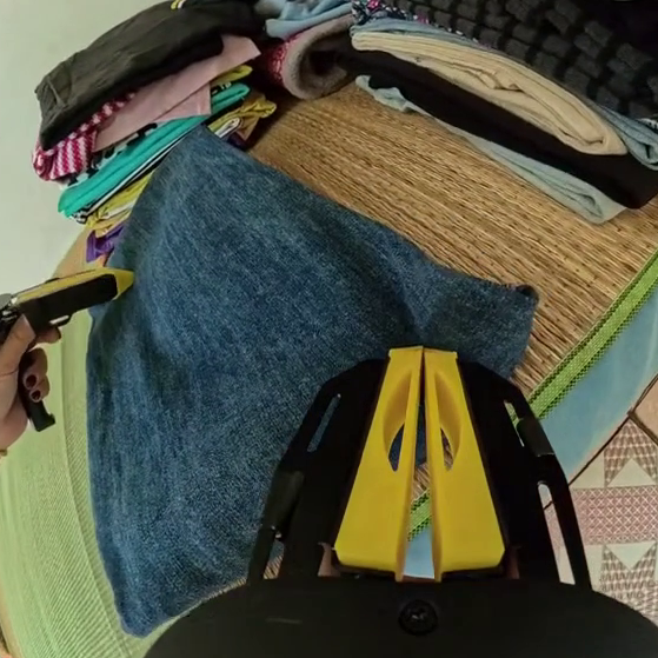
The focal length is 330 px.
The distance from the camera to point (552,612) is 32 mm.
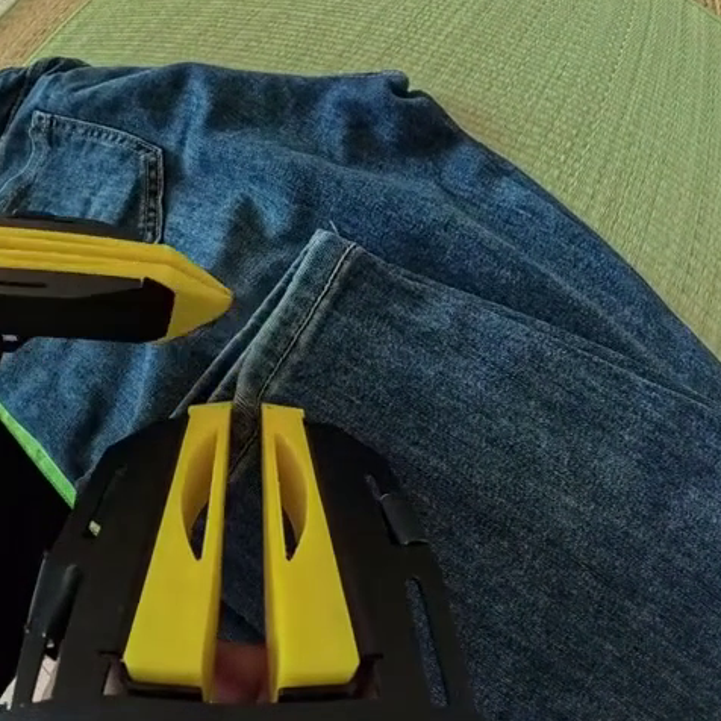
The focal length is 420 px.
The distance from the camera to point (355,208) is 233 mm.
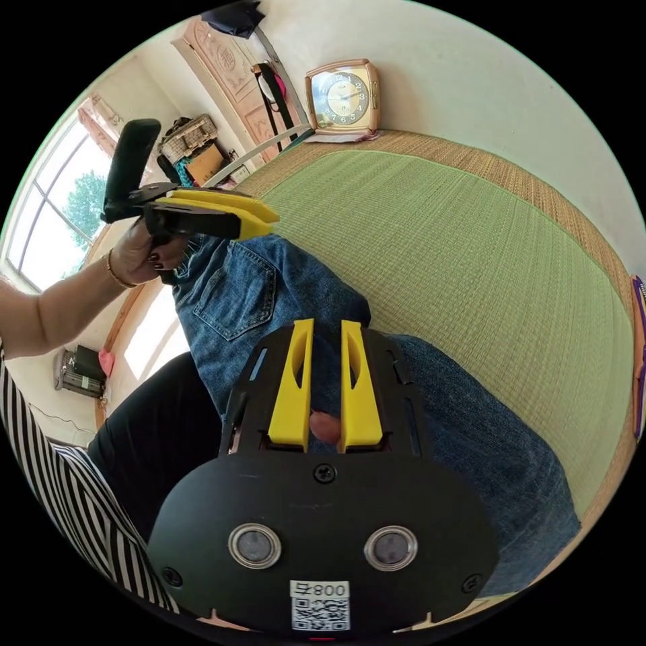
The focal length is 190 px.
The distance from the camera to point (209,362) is 270 mm.
